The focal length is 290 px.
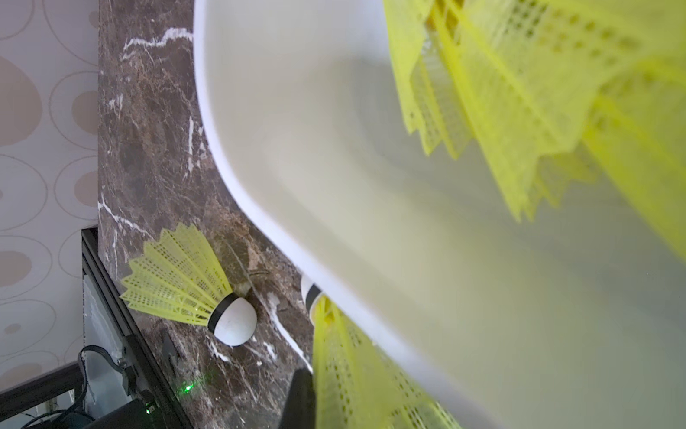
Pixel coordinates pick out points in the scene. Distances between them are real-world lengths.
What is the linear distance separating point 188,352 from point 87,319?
1.188ft

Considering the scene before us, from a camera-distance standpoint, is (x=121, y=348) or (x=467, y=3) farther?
(x=121, y=348)

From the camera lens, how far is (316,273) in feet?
0.205

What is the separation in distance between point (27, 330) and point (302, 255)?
0.655m

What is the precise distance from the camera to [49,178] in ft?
1.224

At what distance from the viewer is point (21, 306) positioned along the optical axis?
1.348 feet

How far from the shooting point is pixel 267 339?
0.185 meters

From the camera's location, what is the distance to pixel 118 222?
334mm

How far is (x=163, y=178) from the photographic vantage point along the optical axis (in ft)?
0.815

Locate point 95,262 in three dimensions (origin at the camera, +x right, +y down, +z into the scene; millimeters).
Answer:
(-373, 68, 403)

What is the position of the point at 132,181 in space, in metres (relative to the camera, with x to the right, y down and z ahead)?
(-0.226, -0.033, 0.291)

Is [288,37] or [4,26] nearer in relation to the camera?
[288,37]

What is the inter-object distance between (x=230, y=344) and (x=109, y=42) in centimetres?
32.2

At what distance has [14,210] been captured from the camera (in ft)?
1.177

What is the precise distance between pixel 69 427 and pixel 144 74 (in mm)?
315

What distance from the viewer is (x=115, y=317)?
37.8 cm

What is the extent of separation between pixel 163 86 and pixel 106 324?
35.1cm

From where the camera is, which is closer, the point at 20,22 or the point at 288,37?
the point at 288,37

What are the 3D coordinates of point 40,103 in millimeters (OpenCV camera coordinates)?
(-387, -132, 336)

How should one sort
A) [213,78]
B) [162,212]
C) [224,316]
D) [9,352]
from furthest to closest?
[9,352] → [162,212] → [224,316] → [213,78]

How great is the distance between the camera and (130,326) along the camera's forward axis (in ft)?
1.119

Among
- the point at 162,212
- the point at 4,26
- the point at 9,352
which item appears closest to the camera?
the point at 162,212

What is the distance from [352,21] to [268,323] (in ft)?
0.523
